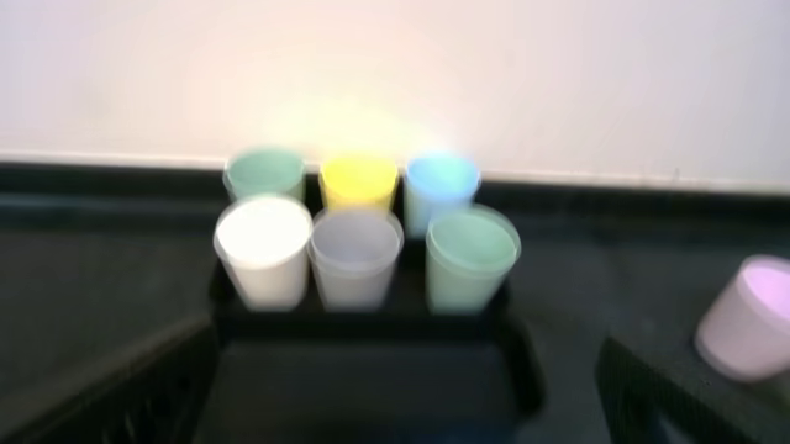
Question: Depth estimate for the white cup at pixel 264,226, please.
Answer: 361 mm.

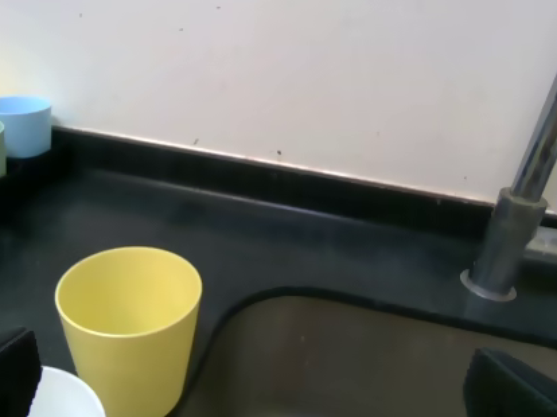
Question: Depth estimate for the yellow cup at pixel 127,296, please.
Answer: 272 mm.

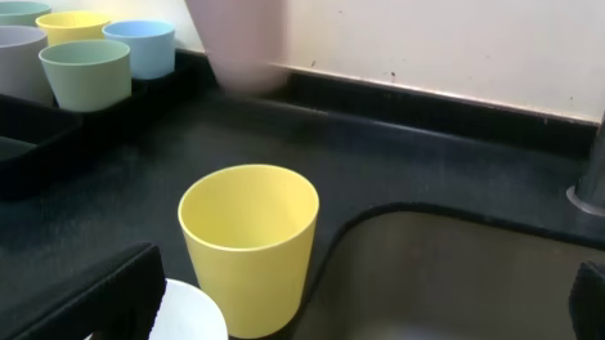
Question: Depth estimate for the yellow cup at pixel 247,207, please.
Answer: 270 mm.

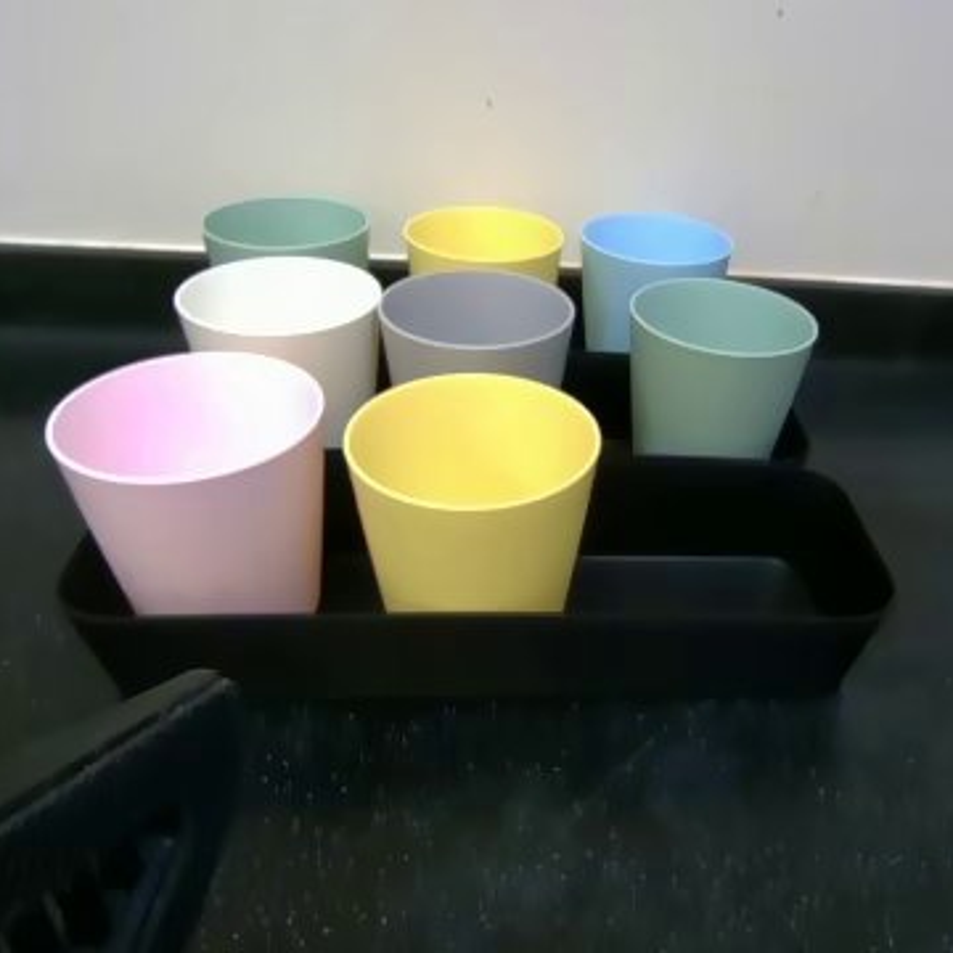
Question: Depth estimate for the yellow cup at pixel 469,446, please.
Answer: 307 mm.

